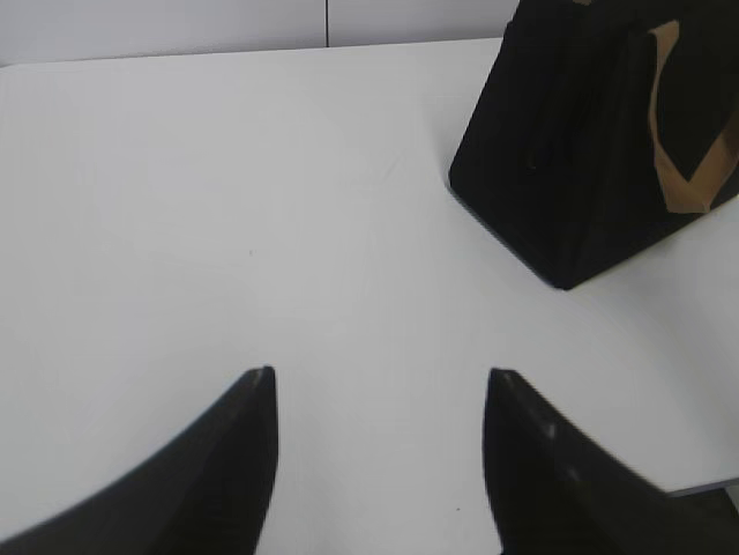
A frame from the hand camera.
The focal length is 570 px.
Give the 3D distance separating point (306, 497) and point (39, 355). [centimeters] 20.3 centimeters
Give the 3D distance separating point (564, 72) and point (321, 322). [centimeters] 23.5 centimeters
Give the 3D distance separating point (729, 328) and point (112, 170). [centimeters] 51.8 centimeters
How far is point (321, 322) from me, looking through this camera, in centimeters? 40.8 centimeters
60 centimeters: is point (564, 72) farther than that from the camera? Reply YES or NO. NO
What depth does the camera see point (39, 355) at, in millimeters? 379 millimeters
